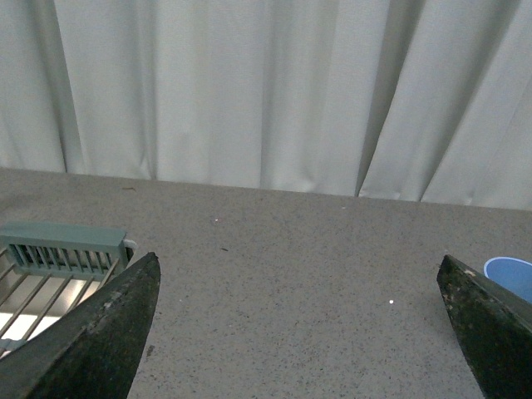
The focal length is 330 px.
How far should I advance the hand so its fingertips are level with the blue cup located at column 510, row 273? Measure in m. It's 0.216 m.
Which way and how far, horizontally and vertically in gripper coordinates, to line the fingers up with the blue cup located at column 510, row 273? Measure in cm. Shift 28.0 cm to the right and 19.9 cm down.
